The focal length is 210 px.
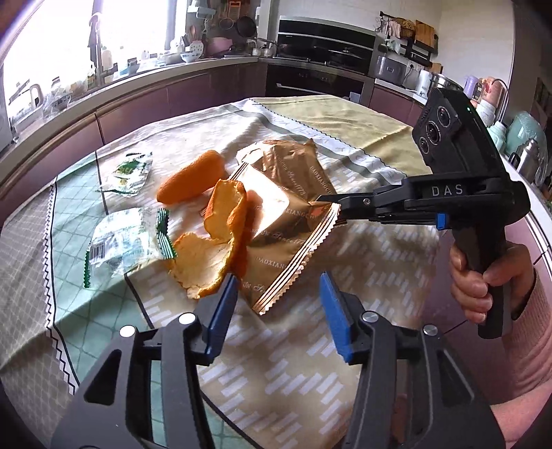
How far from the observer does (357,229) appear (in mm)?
185

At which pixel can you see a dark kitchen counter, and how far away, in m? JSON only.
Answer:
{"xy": [138, 93], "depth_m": 0.503}

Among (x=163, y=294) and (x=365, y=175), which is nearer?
(x=163, y=294)

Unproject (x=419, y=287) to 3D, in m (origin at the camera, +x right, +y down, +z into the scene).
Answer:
(0.121, 0.054, 0.147)

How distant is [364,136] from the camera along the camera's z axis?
360 mm

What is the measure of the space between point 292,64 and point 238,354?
5.780 feet

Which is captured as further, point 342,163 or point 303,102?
point 303,102

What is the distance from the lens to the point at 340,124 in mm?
389

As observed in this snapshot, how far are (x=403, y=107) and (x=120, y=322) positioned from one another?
5.647ft

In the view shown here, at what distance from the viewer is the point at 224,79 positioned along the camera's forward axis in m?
1.005

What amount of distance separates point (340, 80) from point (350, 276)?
164.6 centimetres

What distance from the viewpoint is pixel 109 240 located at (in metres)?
0.119

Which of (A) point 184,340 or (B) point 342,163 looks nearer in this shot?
(A) point 184,340

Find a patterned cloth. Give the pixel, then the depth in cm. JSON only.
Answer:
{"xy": [311, 363], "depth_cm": 10.4}

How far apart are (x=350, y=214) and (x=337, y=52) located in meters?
1.772

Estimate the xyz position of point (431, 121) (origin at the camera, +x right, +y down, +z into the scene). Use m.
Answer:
(0.134, -0.090, 0.134)

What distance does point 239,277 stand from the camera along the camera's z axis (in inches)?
5.07

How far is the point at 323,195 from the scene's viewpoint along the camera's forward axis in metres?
0.155

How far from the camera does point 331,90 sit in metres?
1.357
